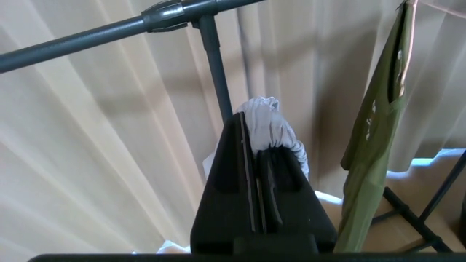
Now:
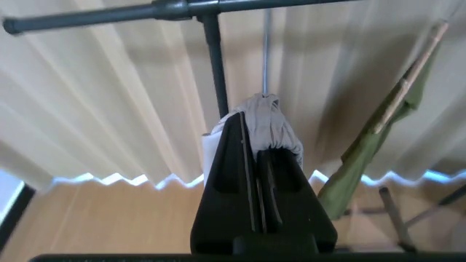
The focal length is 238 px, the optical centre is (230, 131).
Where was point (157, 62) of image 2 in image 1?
[134, 109]
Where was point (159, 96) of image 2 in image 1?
[140, 148]
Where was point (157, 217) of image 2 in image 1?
out of view
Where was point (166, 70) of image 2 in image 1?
[144, 117]
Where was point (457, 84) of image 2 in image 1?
[418, 67]
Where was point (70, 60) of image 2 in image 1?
[30, 129]
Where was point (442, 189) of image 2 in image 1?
[430, 172]
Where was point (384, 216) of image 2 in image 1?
[396, 216]
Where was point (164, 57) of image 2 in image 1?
[140, 102]
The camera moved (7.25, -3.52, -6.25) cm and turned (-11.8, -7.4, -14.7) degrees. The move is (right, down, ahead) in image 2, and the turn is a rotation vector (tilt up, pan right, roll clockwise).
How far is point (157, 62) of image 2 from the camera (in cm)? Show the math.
Same point in image 1: (134, 109)
Lens distortion: small
With the camera's turn undone = (134, 109) rotated by (11.8, 7.4, 14.7) degrees = (179, 40)
Parallax in x = 179 - 157 = 22 px
Pixels from centre = 179 - 230 = -51 px
Depth = (focal length · move right - pixels from centre · move ahead) / parallax = (238 · 7.25 - (-51) · (-6.25)) / 22 = (1725.5 - 318.75) / 22 = 1406.75 / 22 = 63.9 cm
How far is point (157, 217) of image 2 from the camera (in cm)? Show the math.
Same point in image 1: out of view, so can't triangulate
Depth by eye ≈ 129.1 cm
